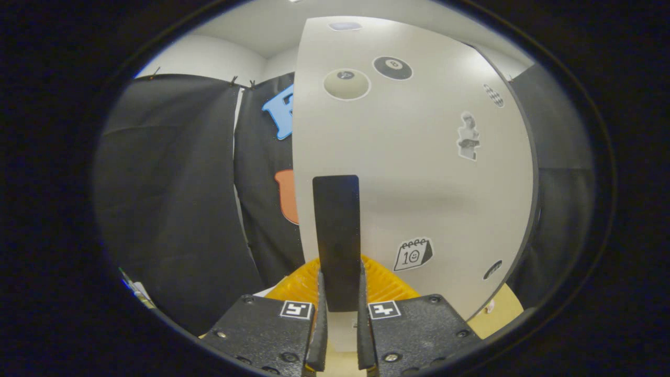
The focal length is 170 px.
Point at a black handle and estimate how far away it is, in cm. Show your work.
Pixel: (338, 235)
Endpoints: (317, 244), (360, 242)
Size in pixels = sqrt((360 - 317)**2 + (244 - 242)**2) = 43 px
Real size ~ 3.0 cm
Depth = focal length * real size / size in pixels = 170 * 3.0 / 43 = 11.9 cm
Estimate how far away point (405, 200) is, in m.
0.142
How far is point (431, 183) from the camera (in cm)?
13.8
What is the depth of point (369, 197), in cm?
14.4
